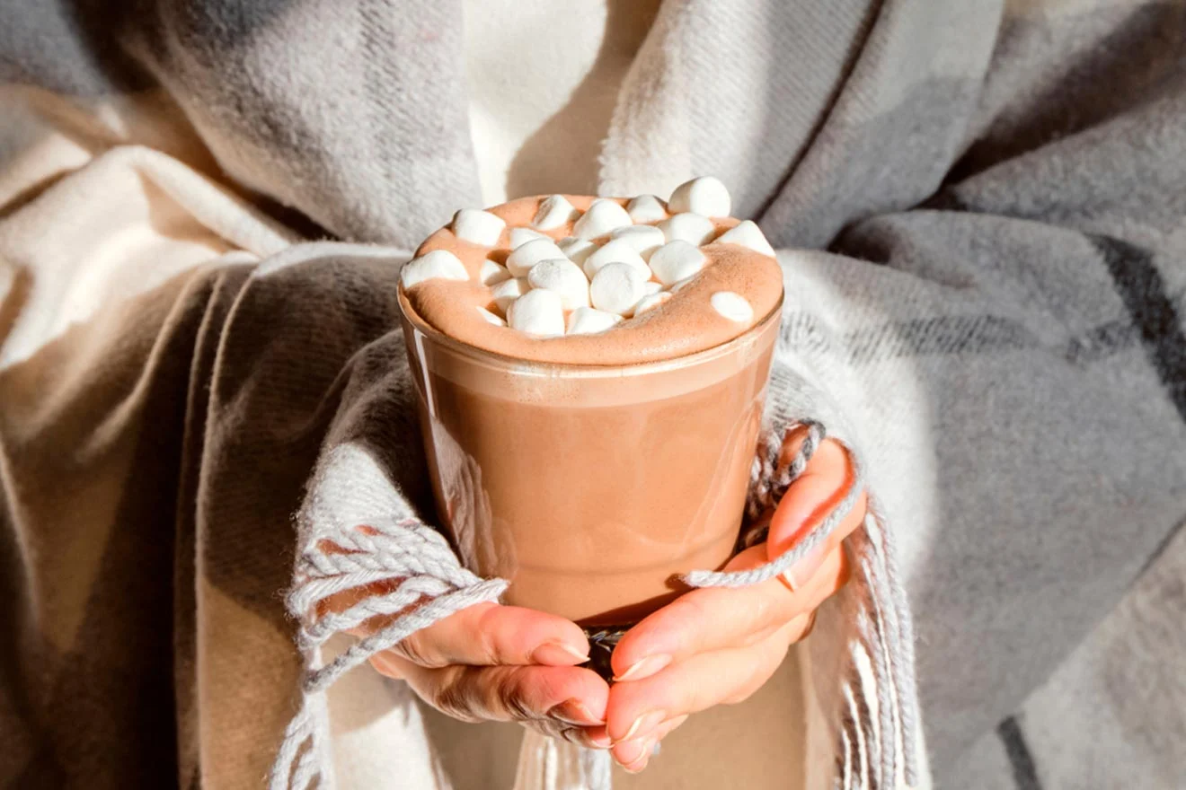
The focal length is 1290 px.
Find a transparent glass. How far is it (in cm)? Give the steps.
Pixel: (592, 466)
Opposite edges: (429, 459), (748, 473)
Size in the image = sqrt((748 - 429)^2 + (473 - 459)^2) = 319 px
Actual size ≈ 7.7 cm
Depth = focal length * actual size / size in the image = 1290 * 7.7 / 319 = 31.1 cm
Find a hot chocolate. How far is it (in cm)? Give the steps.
Pixel: (592, 389)
Opposite edges: (574, 616), (610, 200)
Size in the image = sqrt((610 - 574)^2 + (616 - 200)^2) = 418 px
Actual size ≈ 10.0 cm
Depth = focal length * actual size / size in the image = 1290 * 10.0 / 418 = 30.9 cm
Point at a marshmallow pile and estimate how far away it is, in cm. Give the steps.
Pixel: (597, 258)
Opposite edges: (404, 283), (764, 237)
Size in the image = sqrt((764 - 404)^2 + (283 - 237)^2) = 363 px
Actual size ≈ 8.9 cm
Depth = focal length * actual size / size in the image = 1290 * 8.9 / 363 = 31.6 cm
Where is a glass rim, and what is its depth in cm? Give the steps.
Pixel: (581, 368)
Opposite edges: (414, 329), (759, 333)
Size in the image = sqrt((759 - 414)^2 + (333 - 329)^2) = 345 px
Actual size ≈ 7.7 cm
Depth = focal length * actual size / size in the image = 1290 * 7.7 / 345 = 28.8 cm
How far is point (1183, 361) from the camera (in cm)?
45.0
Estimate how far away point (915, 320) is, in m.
0.434
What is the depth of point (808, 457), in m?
0.347
